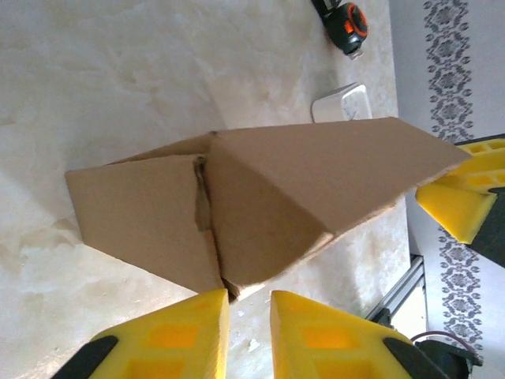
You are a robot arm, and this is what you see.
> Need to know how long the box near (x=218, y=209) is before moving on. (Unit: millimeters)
220
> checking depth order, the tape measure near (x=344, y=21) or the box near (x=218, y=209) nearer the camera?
box
